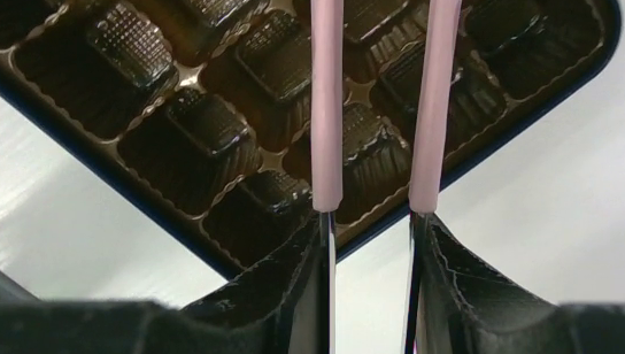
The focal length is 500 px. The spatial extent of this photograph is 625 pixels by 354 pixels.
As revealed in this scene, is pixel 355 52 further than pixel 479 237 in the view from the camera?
No

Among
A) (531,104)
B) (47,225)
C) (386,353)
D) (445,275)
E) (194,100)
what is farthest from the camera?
(386,353)

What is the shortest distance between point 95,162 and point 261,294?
0.420ft

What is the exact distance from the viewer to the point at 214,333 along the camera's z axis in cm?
4.5

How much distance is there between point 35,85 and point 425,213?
14.0 centimetres

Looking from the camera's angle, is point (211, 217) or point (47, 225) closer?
point (211, 217)

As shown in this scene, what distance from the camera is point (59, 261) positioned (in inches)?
10.94

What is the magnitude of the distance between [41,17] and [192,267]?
0.460ft

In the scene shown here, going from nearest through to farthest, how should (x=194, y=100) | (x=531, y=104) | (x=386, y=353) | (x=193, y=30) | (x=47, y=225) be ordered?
(x=531, y=104), (x=193, y=30), (x=194, y=100), (x=47, y=225), (x=386, y=353)

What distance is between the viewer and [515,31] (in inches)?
8.35

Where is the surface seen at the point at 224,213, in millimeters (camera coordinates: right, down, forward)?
(-37, 15, 223)

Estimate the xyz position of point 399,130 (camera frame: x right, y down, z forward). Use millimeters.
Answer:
(36, -19, 199)

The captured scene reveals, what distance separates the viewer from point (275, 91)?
0.739ft

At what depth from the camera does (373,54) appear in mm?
198

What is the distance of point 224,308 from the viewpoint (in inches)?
2.92

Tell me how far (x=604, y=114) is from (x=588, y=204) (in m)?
0.05

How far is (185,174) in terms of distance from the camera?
0.714 ft

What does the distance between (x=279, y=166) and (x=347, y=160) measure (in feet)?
0.19

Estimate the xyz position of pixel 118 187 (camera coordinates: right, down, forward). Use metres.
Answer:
(-0.070, 0.004, 0.193)

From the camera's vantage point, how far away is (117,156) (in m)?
0.19

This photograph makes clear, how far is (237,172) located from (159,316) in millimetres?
172

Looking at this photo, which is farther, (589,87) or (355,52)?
(589,87)

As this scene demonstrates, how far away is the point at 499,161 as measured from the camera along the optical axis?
9.79 inches
